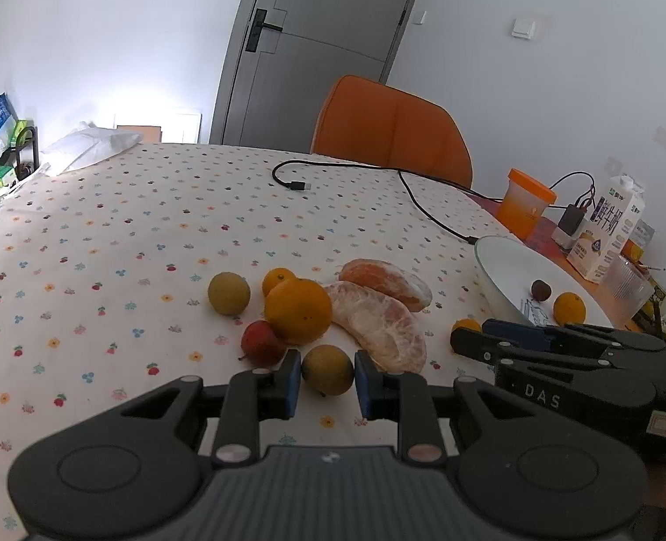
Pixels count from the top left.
**How far is point (347, 92) from where the picture was taken?**
about 26.6 in

**Is point (448, 97) nearer the camera than point (284, 398), or is it the reverse?**
point (284, 398)

**Say how far point (347, 92) is from point (500, 210).**
about 16.8 in

**does the camera sit more than 10 in from point (500, 210)
Write 1 for yes and 0 for no.**
1

